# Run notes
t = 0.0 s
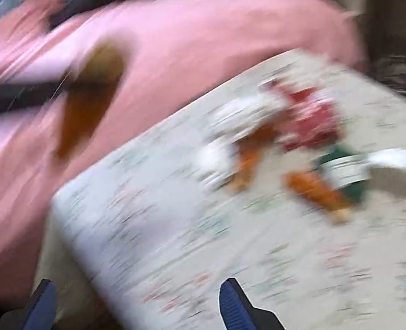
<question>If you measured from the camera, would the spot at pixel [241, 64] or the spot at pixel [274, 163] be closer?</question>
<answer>spot at pixel [274, 163]</answer>
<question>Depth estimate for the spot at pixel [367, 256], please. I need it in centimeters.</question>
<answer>22.3</answer>
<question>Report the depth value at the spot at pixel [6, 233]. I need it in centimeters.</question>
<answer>27.9</answer>
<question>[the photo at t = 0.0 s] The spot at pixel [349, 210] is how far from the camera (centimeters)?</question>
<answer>26.0</answer>
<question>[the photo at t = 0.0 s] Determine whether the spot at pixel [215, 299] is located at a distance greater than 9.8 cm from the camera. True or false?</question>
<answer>True</answer>
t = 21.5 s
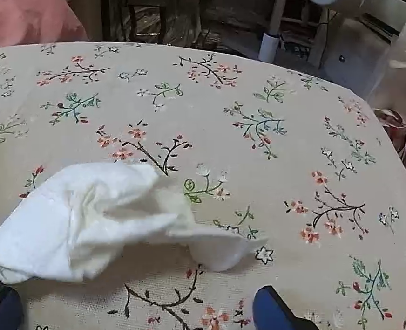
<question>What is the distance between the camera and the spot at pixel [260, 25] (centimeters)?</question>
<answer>119.3</answer>
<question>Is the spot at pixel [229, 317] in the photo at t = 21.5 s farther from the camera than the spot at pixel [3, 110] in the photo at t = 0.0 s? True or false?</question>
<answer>True</answer>
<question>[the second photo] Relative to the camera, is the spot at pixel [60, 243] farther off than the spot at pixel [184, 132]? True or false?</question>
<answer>False</answer>
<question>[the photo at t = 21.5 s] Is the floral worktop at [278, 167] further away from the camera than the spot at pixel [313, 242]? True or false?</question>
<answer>True</answer>
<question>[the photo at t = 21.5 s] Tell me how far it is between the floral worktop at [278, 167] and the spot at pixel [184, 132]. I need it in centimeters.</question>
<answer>6.2</answer>
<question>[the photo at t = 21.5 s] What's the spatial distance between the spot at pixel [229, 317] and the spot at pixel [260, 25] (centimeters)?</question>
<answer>131.9</answer>
